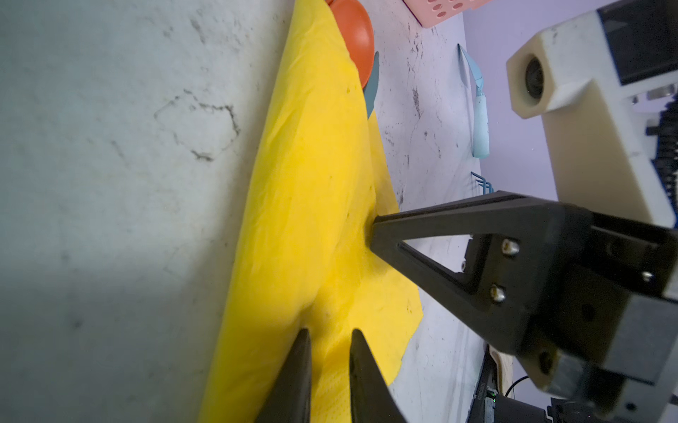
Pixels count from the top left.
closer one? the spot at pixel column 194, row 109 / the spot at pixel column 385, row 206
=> spot at pixel column 194, row 109
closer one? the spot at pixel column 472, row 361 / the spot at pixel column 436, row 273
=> spot at pixel column 436, row 273
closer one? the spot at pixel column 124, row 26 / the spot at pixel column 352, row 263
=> spot at pixel column 124, row 26
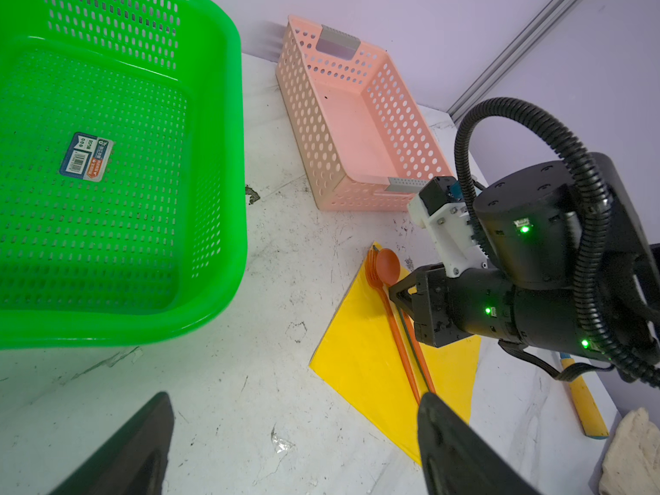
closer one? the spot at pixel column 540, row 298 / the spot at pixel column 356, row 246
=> spot at pixel column 540, row 298
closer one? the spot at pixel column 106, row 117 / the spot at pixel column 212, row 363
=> spot at pixel column 212, row 363
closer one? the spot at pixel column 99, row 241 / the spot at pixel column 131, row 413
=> spot at pixel column 131, row 413
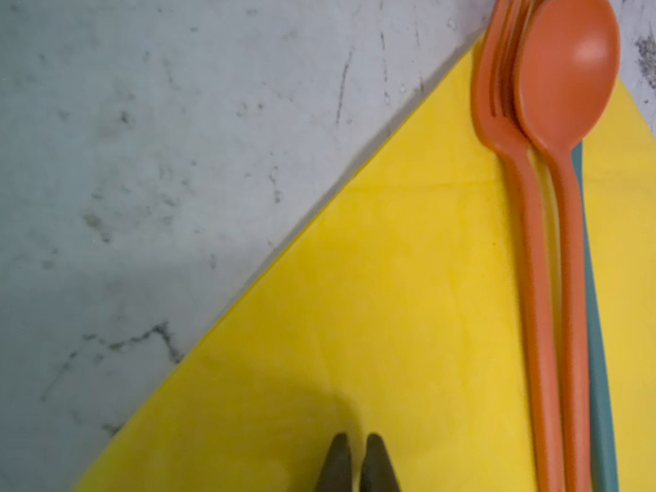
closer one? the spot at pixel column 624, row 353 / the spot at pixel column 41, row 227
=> spot at pixel column 41, row 227
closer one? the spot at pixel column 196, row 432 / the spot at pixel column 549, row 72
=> spot at pixel column 196, row 432
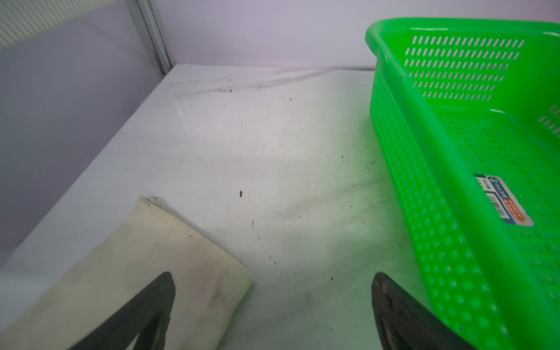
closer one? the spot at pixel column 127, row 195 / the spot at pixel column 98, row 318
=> spot at pixel column 98, row 318
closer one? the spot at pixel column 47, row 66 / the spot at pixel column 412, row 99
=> spot at pixel column 412, row 99
